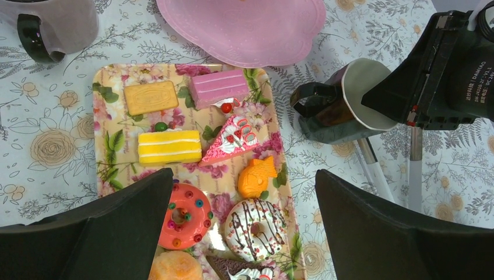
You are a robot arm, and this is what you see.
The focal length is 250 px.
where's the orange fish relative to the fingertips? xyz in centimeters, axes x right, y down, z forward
1.6, 1.5, 15.5
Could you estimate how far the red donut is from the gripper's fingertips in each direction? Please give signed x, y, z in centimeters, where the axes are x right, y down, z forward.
-6.1, 6.6, 10.3
